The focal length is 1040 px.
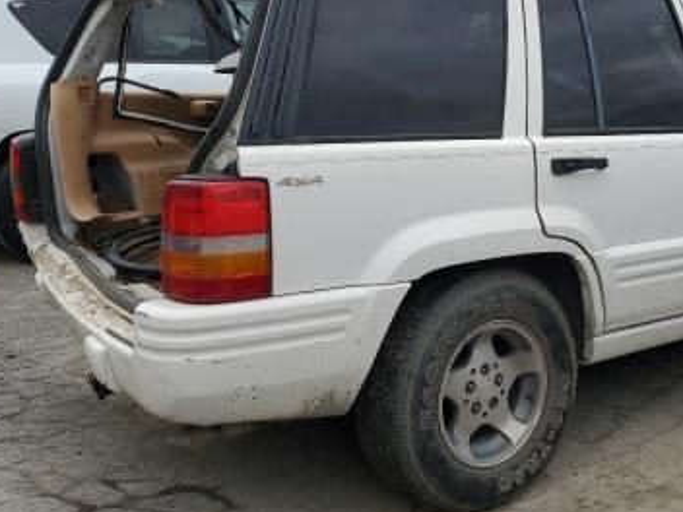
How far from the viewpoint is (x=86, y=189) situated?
14.1ft

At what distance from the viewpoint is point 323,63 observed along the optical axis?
3054mm

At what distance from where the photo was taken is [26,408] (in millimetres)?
4519

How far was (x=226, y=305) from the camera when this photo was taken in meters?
2.90

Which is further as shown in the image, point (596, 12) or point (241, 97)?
point (596, 12)

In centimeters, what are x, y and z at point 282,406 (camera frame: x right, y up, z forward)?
(-17, -43, 304)

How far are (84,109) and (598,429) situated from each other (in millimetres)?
2448

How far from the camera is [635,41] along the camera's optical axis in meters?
3.81

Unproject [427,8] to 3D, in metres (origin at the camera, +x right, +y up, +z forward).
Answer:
(0.27, 0.79, 3.27)

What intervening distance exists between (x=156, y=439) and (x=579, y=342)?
169 cm

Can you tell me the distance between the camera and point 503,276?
11.1 ft

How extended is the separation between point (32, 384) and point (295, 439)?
1367 millimetres

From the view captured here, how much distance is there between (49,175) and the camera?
422 cm

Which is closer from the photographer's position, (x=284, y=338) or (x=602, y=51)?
(x=284, y=338)

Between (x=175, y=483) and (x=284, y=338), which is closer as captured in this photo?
(x=284, y=338)

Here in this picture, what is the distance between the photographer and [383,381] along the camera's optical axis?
318 cm

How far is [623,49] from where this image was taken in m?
3.76

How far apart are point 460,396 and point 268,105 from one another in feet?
3.74

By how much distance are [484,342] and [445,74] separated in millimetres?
877

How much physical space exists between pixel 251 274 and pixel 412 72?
832 mm

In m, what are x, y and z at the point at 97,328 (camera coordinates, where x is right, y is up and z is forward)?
(-0.76, -0.22, 3.35)
